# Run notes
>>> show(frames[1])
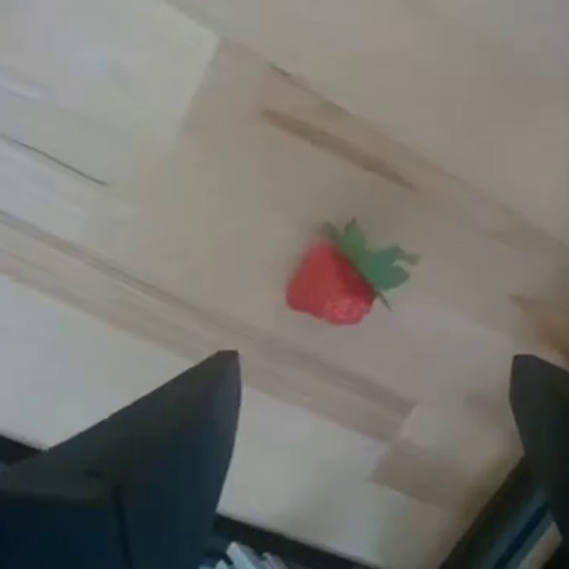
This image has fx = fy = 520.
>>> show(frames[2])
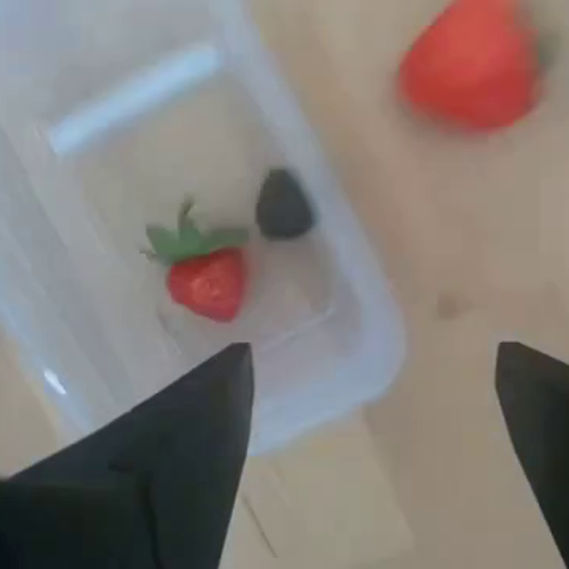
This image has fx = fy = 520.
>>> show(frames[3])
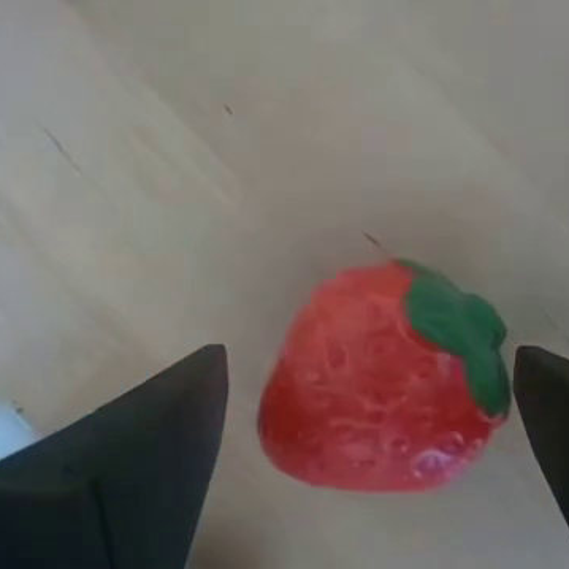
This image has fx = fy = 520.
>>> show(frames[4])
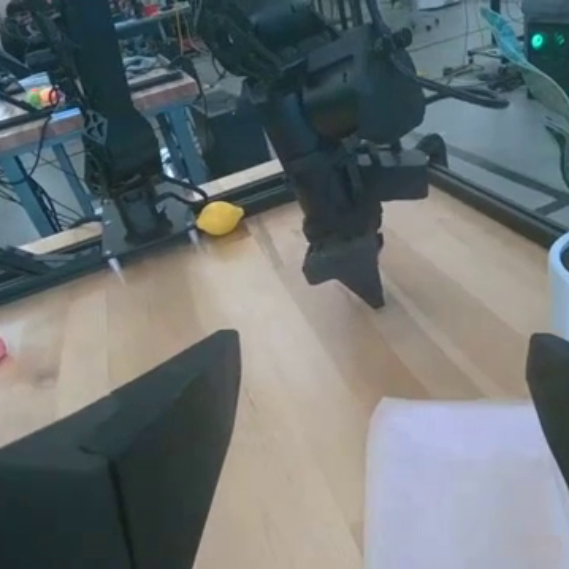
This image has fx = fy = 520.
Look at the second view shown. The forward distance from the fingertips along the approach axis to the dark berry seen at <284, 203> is 10cm.
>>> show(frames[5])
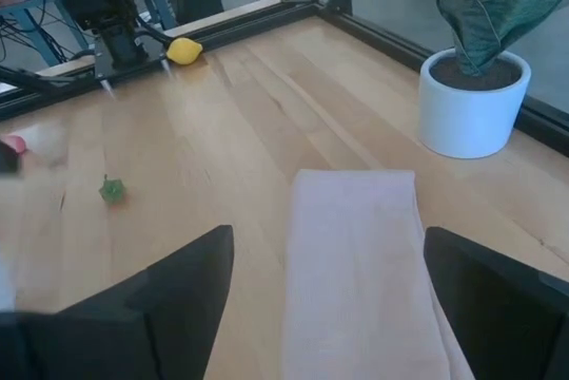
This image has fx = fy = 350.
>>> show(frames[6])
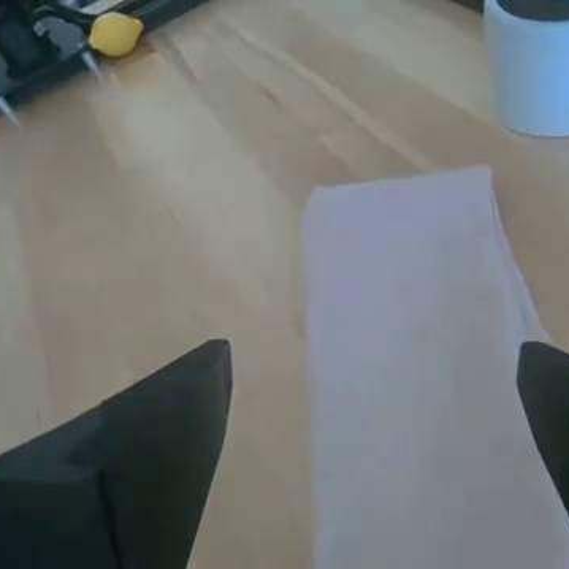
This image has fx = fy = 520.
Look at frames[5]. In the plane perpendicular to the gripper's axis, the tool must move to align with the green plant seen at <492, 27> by 13cm to the right and 8cm up.
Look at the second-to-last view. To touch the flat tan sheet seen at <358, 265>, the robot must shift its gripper 3cm to the right, 9cm down and 14cm forward.
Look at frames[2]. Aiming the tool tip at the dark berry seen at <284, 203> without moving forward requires 3cm to the left and 2cm up.
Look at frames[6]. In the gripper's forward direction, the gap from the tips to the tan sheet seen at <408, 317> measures 15cm.
